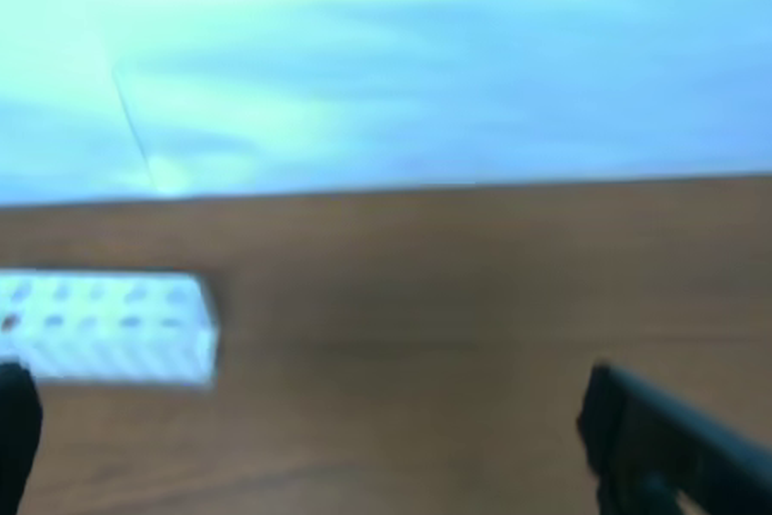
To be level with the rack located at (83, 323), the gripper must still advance 21 cm.
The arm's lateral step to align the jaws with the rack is 18 cm left.
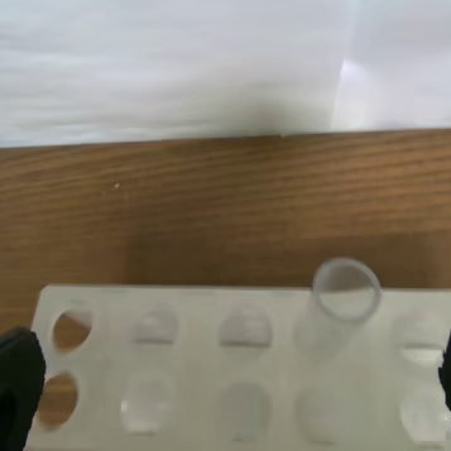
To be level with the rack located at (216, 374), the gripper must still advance 2 cm.
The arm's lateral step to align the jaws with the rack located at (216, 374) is 1 cm left.
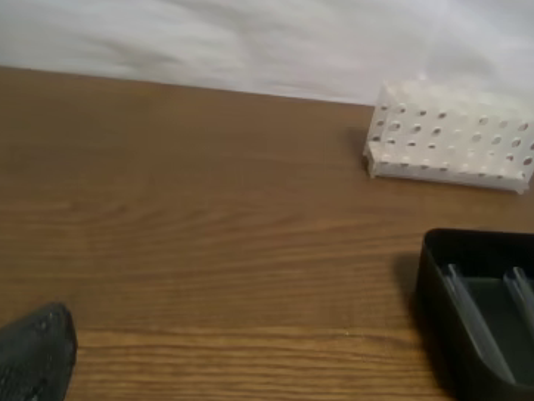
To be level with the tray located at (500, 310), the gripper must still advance 20 cm.
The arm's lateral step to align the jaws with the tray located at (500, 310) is 14 cm right.
